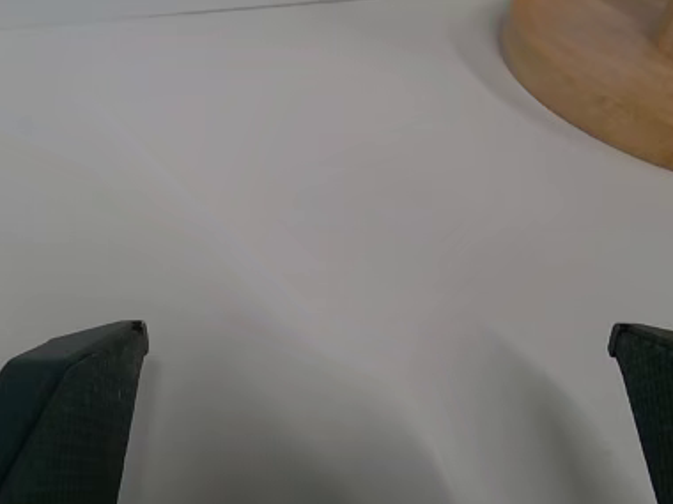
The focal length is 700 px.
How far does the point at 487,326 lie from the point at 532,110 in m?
0.101

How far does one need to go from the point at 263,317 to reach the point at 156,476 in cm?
4.0

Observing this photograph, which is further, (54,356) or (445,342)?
(445,342)

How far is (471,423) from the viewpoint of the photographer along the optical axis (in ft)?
0.417

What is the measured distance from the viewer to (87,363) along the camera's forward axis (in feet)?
0.263

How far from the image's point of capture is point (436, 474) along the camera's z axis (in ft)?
0.388

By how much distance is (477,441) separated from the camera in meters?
0.124

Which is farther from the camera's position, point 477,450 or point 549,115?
point 549,115

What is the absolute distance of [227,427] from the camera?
11.8 cm

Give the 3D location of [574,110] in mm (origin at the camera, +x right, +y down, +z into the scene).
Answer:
(72, -43, 217)

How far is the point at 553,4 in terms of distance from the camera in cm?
25.7

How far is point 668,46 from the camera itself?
0.238 meters

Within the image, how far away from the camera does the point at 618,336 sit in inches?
3.94

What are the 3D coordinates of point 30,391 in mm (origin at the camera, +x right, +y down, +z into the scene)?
(-31, 14, 70)

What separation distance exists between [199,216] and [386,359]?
5.5 centimetres

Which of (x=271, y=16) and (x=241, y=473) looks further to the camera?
(x=271, y=16)

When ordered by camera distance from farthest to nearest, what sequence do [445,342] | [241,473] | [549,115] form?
1. [549,115]
2. [445,342]
3. [241,473]

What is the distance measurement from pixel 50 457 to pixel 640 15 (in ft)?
0.857

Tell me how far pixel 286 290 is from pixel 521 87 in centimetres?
12.8

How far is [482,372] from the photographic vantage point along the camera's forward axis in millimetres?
136

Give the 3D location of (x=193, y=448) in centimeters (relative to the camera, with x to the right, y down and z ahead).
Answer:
(-2.3, 3.2, 11.3)

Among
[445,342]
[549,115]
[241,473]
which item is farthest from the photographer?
[549,115]
